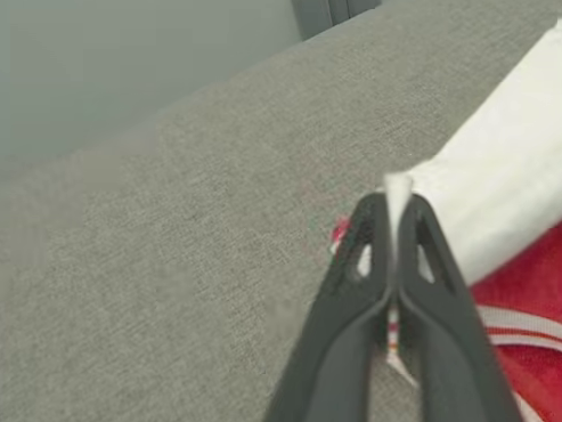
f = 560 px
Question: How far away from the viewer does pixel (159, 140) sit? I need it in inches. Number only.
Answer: 13.2

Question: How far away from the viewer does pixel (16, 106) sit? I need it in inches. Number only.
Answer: 23.5

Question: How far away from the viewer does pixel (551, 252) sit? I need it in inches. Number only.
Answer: 8.6

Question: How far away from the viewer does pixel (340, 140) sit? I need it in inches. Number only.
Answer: 11.5

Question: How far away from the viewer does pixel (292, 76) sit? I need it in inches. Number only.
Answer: 13.5

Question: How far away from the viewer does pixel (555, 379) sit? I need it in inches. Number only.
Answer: 7.5

